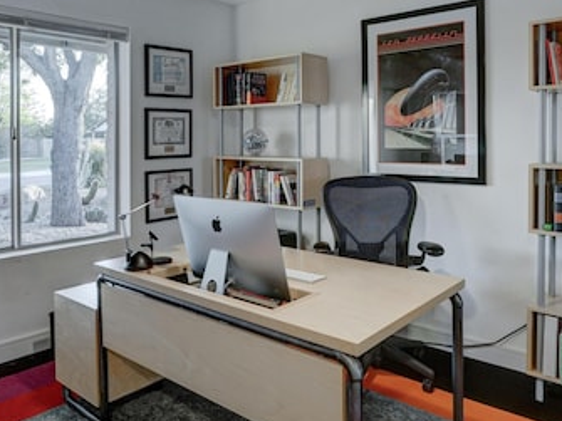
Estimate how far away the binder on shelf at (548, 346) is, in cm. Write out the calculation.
Endpoints: (549, 316), (547, 377)
Physical size ≈ 30.2 cm
Size in the image = √((549 − 547)² + (377 − 316)²) = 61 px
Focal length ≈ 510 px
Depth = focal length × physical size ÷ size in the image = 510 × 30.2 ÷ 61 = 252.5 cm
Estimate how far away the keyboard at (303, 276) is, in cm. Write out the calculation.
Endpoints: (286, 272), (324, 279)
Physical size ≈ 15.7 cm
Size in the image = √((324 − 286)² + (279 − 272)²) = 39 px
Depth = focal length × physical size ÷ size in the image = 510 × 15.7 ÷ 39 = 205.3 cm
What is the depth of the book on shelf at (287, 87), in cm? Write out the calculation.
Endpoints: (287, 66), (287, 104)
Physical size ≈ 28.3 cm
Size in the image = 104 − 66 = 38 px
Depth = focal length × physical size ÷ size in the image = 510 × 28.3 ÷ 38 = 379.8 cm
